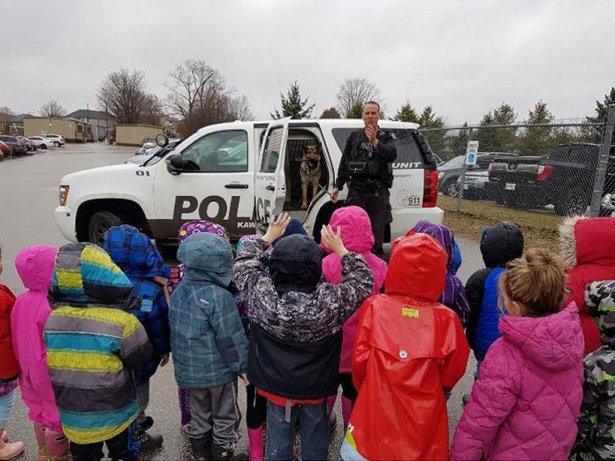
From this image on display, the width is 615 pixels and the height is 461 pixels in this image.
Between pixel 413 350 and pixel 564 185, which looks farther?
pixel 564 185

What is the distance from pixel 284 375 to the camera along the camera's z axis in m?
2.04

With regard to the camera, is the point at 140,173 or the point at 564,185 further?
the point at 564,185

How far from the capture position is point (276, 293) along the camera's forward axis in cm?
200

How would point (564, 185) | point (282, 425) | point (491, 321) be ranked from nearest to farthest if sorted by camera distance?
point (282, 425), point (491, 321), point (564, 185)

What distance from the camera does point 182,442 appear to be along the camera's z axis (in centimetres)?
275

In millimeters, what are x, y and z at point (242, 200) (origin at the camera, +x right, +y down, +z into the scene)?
(-916, -430, 6027)

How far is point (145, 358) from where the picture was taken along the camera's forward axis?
2150mm

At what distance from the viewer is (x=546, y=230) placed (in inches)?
375

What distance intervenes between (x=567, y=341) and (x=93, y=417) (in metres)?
2.18

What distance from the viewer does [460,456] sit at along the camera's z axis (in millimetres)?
1863

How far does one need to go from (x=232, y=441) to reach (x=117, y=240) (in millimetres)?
1356

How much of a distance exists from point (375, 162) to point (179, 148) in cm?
285

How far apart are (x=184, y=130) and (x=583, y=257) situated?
48667 millimetres

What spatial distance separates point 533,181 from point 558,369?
11.0m

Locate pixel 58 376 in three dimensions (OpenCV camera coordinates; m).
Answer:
(-1.20, 0.71, 2.07)

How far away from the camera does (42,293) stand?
229 cm

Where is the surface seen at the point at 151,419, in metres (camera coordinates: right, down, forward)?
(-1.03, 1.25, 2.84)

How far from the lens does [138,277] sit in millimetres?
2561

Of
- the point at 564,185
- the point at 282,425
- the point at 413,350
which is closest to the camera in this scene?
the point at 413,350

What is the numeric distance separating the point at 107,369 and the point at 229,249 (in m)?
0.85

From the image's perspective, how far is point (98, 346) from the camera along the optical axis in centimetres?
205

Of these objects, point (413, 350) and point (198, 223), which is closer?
point (413, 350)
